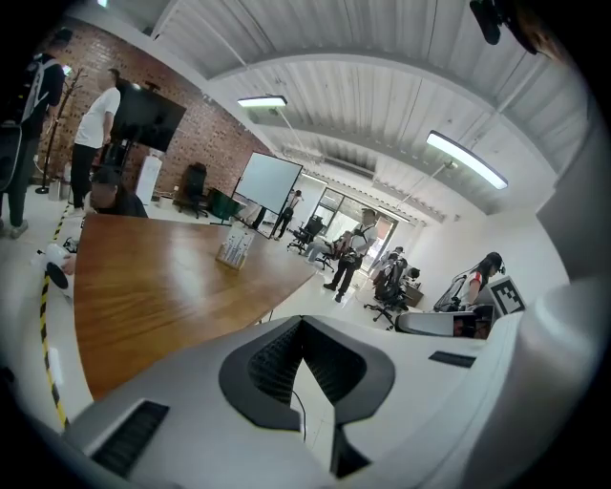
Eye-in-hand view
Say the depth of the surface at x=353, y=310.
2.34m
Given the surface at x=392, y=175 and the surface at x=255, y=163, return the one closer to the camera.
The surface at x=255, y=163
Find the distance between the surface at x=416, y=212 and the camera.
4.28m
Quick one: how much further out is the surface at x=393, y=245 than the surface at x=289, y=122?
2.16m
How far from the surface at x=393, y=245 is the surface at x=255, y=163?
5.41m
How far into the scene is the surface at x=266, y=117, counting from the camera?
3.14m
